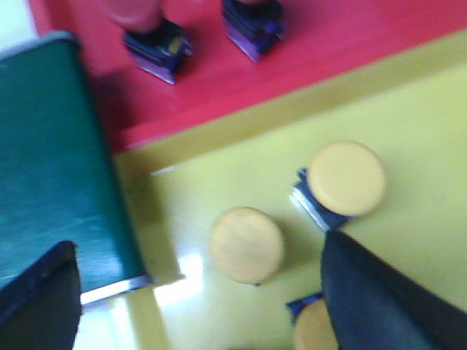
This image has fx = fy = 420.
- Tell me how the hand must move, in its own frame, to be at the red tray seen at x=356, y=10.
- right 119 mm; up 60 mm; forward 236 mm
- The yellow tray seen at x=406, y=105 — left of the gripper or not? Write 1 for yes and 0 for no.
- 0
- Based on this wrist cam shot, is the yellow button seen at x=347, y=180 left of where the TCP is now? Write 1 for yes and 0 for no.
- 0
